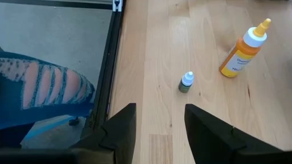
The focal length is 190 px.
Find the true width of the yellow squeeze bottle located at (242, 51). Measure in centimeters. 3.3
Depth reading at the yellow squeeze bottle located at (242, 51), in centimeters? 27.8
Tell me how far into the scene the small dropper bottle located at (185, 81) sits, measured from the camera. Measure in centimeters. 29.0
Calculate the distance from the small dropper bottle located at (185, 81) to the yellow squeeze bottle located at (242, 51). Measure in centimeters. 9.6
Actual length of the yellow squeeze bottle located at (242, 51), please. Measure in centimeters. 11.8
